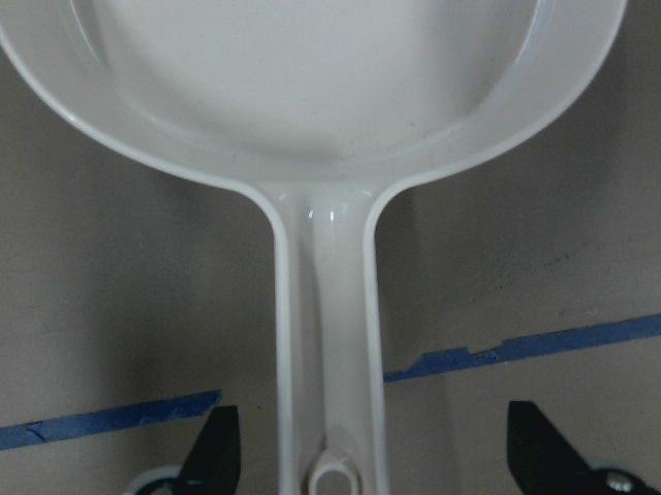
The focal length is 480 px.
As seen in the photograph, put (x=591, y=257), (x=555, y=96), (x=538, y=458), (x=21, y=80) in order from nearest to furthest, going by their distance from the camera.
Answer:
(x=538, y=458) → (x=555, y=96) → (x=21, y=80) → (x=591, y=257)

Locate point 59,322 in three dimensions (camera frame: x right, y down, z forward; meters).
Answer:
(-0.115, 0.031, 0.201)

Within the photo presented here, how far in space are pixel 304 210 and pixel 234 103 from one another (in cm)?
7.9

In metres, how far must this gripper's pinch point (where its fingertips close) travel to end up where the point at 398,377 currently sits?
0.055

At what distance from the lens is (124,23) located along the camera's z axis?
0.189m

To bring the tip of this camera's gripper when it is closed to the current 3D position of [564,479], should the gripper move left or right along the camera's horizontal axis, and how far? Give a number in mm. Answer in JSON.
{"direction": "right", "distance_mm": 42}

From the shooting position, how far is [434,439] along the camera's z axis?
0.215 metres

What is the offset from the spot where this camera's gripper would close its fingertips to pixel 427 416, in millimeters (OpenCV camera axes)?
(30, 17, 54)

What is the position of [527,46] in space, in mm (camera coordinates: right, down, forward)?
(79, -83, 196)

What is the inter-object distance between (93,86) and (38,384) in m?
0.126

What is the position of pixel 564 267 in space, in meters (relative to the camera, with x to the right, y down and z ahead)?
(0.103, 0.008, 0.214)

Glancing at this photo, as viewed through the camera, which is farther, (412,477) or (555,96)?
(412,477)

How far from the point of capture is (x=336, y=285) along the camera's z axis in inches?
5.50

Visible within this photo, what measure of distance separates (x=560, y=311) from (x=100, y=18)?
0.229m

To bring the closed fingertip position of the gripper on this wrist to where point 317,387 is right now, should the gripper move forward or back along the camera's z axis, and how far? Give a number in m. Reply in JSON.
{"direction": "back", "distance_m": 0.024}

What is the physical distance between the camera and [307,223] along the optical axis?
5.55 inches

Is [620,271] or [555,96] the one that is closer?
[555,96]

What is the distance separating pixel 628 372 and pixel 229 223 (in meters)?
0.192

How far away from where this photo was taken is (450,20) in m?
0.200

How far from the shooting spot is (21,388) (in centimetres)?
20.2

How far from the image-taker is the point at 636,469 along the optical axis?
22.2 centimetres

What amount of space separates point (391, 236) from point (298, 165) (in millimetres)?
50

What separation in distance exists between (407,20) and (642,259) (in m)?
0.149

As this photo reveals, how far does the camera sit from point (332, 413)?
0.452 ft

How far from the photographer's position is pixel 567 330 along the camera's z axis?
0.216 m

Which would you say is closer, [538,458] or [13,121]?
[538,458]

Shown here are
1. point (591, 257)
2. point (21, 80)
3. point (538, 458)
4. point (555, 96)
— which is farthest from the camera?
point (591, 257)
